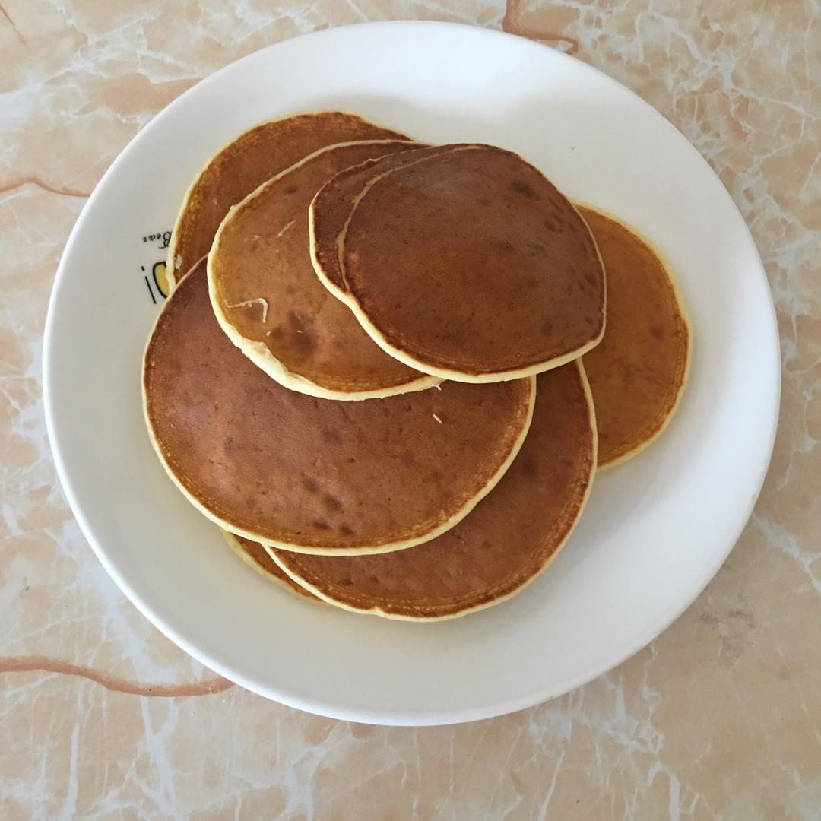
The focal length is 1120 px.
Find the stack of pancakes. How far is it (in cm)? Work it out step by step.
Location: (401, 362)
Edge pixels: (160, 317), (673, 411)
Apparent size = √((673 - 160)² + (411 - 317)²) = 522 px
Physical size ≈ 17.4 cm
Depth = focal length · physical size / apparent size = 1120 · 17.4 / 522 = 37.3 cm
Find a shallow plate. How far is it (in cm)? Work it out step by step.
Location: (630, 501)
Edge pixels: (49, 432), (773, 338)
Apparent size = √((773 - 49)² + (432 - 338)²) = 730 px
Physical size ≈ 25.6 cm
Depth = focal length · physical size / apparent size = 1120 · 25.6 / 730 = 39.3 cm
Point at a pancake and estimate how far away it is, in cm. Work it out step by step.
Location: (317, 444)
Edge pixels: (146, 401), (494, 483)
Apparent size = √((494 - 146)² + (483 - 401)²) = 358 px
Physical size ≈ 11.9 cm
Depth = focal length · physical size / apparent size = 1120 · 11.9 / 358 = 37.2 cm
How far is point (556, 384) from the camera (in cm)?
38.8
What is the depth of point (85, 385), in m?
0.393
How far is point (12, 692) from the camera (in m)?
0.420
